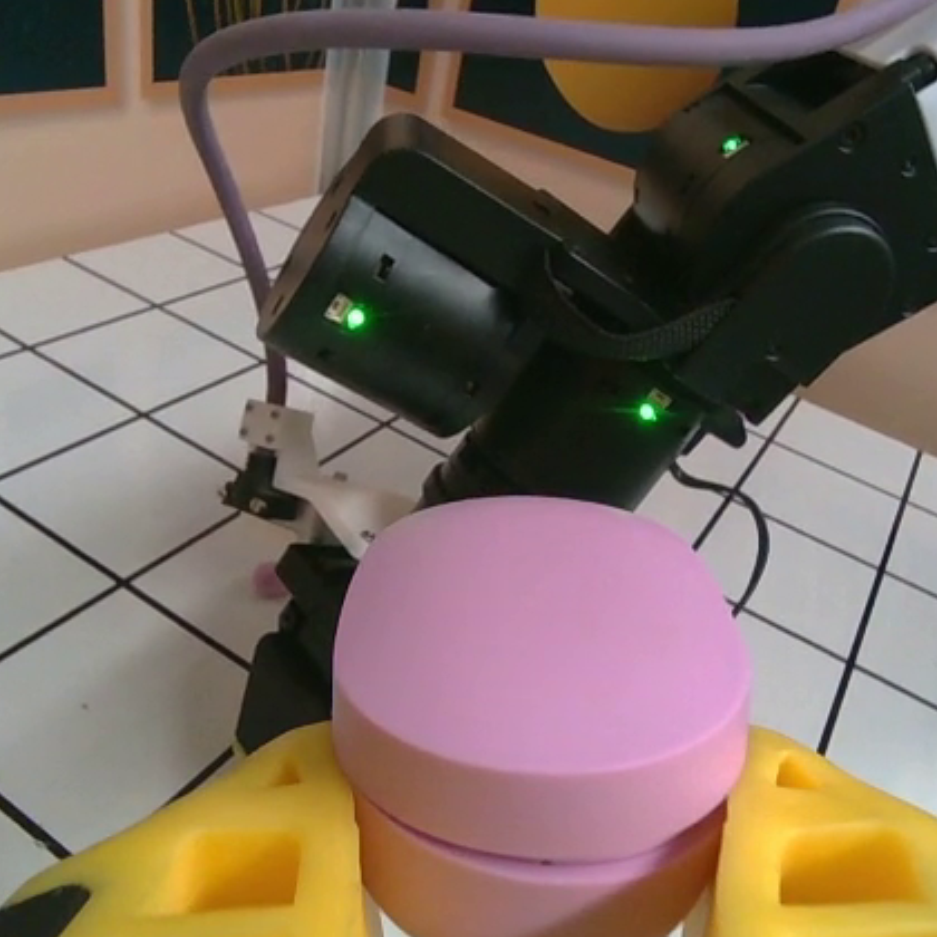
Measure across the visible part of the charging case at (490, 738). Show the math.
Physical size ≈ 3.6 cm
Endpoints: (333, 738), (746, 738)
Apparent size = 746 - 333 = 413 px
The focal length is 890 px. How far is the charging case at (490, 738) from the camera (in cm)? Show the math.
Depth = focal length × physical size / apparent size = 890 × 3.6 / 413 = 7.8 cm
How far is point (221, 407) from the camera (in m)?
0.528
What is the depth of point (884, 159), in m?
0.200
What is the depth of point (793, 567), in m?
0.516
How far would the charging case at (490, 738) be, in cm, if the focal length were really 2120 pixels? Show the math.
Depth = focal length × physical size / apparent size = 2120 × 3.6 / 413 = 18.5 cm
